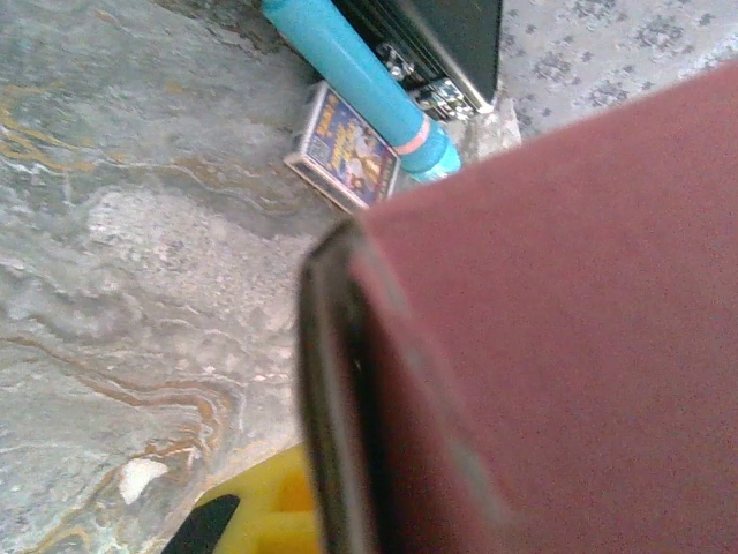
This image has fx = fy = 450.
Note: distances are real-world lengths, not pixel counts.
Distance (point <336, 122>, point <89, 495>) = 24.1 cm
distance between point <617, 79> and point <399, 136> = 43.5 cm
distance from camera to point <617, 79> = 59.5 cm
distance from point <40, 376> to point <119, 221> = 7.3 cm
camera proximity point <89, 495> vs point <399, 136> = point <89, 495>
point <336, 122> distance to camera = 29.6 cm
